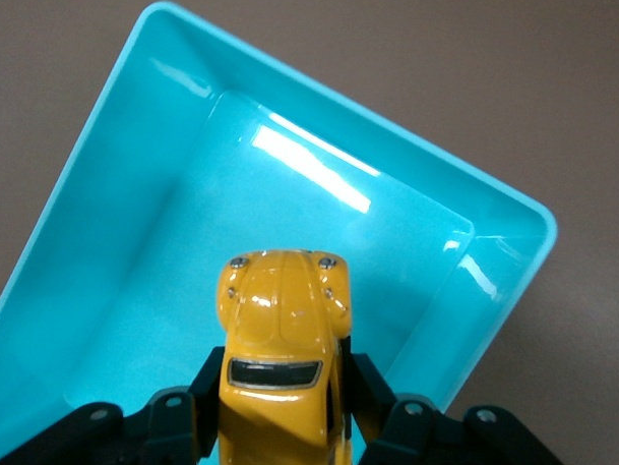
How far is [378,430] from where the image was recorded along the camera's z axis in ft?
0.340

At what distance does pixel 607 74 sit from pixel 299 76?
224 millimetres

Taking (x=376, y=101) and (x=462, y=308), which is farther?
(x=376, y=101)

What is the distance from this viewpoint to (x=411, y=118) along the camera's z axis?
289mm

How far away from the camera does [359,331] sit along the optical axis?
0.297 metres

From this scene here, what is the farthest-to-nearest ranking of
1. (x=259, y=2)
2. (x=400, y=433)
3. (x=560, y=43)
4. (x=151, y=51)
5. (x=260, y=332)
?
1. (x=259, y=2)
2. (x=560, y=43)
3. (x=151, y=51)
4. (x=260, y=332)
5. (x=400, y=433)

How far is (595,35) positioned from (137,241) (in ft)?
1.206

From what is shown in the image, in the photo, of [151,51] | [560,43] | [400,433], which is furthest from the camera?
[560,43]

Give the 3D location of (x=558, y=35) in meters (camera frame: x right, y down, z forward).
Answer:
(0.175, -0.139, 0.272)

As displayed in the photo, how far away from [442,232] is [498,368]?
10.8cm

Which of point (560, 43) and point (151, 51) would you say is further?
point (560, 43)

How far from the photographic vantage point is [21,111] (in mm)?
338

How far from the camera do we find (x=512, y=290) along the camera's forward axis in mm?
190

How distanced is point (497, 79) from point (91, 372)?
396 millimetres

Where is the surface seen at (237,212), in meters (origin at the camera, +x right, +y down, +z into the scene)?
(-0.056, -0.016, 0.310)

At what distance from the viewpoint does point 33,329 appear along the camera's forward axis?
0.861ft

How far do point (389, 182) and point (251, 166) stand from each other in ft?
0.349

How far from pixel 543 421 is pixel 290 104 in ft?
0.944

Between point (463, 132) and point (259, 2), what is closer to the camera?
point (463, 132)

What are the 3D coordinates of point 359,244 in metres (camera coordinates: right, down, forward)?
(0.038, 0.009, 0.296)

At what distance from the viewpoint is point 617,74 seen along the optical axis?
0.876 feet

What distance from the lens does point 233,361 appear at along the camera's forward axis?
12.7 cm

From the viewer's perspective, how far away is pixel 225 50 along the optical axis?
0.223 meters
